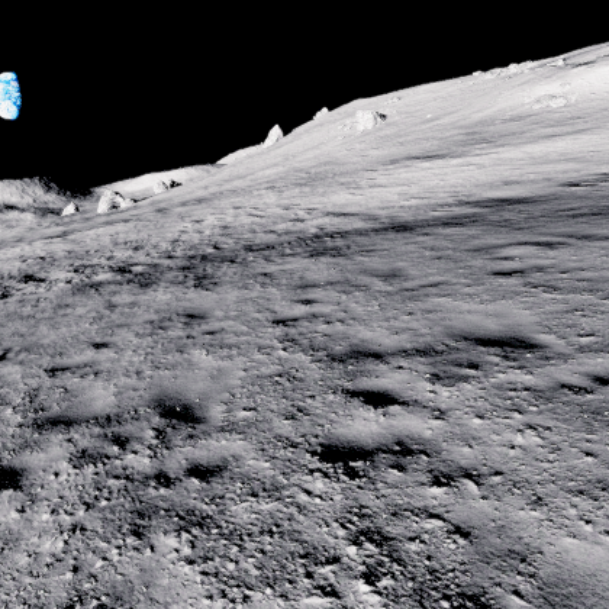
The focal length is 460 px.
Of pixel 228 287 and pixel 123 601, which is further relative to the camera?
pixel 228 287

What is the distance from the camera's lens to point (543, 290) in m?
7.71

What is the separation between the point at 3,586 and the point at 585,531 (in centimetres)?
417

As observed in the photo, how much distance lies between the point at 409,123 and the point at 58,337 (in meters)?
46.6

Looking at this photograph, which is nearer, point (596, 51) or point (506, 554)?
point (506, 554)

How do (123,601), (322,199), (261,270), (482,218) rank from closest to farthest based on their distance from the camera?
1. (123,601)
2. (261,270)
3. (482,218)
4. (322,199)

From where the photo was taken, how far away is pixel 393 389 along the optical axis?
5465 mm

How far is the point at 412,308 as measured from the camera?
26.0 ft

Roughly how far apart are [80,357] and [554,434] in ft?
24.3

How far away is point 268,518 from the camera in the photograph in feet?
12.5

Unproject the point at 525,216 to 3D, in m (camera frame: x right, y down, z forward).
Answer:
(5.95, -2.45, 13.35)

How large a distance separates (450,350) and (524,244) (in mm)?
5572

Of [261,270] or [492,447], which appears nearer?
[492,447]

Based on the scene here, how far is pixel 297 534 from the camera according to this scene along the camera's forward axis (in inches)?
142

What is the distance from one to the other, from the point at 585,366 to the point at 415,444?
2.23 metres

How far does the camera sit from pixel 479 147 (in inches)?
1184

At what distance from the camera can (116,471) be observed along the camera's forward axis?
4.68 meters

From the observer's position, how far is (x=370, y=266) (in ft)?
36.5

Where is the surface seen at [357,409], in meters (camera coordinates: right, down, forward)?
(0.54, 1.11, 5.16)

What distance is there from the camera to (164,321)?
9.62 m

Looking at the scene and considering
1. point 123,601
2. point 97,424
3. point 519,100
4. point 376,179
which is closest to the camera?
point 123,601

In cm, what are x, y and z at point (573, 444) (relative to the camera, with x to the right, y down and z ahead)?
(217, 113, 418)

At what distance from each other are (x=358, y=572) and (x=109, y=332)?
7.77 meters
